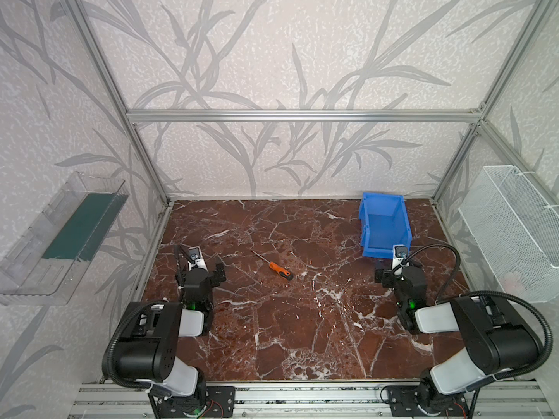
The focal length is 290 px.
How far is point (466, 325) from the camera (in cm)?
49.7
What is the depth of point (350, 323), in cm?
89.4
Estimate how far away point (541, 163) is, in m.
0.774
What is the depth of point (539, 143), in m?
0.782
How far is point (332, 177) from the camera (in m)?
1.206
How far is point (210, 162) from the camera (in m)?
1.133
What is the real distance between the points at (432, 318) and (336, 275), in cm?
39.6
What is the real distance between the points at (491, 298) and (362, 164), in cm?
74.2
